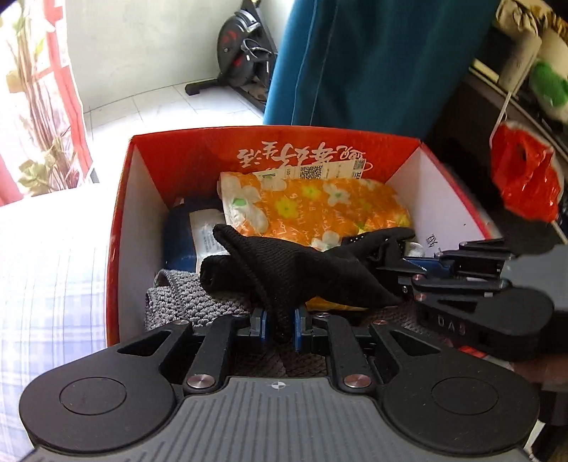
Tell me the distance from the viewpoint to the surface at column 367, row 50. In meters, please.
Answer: Around 0.277 m.
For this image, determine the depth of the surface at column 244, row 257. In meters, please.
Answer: Looks like 0.134 m.
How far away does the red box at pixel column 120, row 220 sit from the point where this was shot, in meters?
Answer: It's roughly 0.143 m from the lens.
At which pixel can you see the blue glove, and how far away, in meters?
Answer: I can't spot any blue glove.
